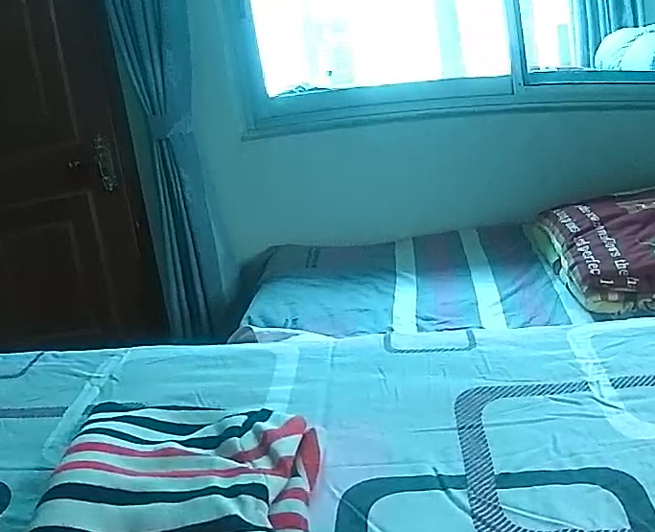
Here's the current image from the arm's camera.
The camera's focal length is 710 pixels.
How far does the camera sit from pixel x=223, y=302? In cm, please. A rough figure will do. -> 227 cm.
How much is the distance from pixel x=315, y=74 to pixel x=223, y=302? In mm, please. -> 855 mm.
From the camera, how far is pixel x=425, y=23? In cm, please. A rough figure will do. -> 237 cm.
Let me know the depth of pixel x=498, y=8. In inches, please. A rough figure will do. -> 86 in.
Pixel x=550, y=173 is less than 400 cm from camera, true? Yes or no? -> Yes.
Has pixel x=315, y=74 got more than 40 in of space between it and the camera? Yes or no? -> Yes.
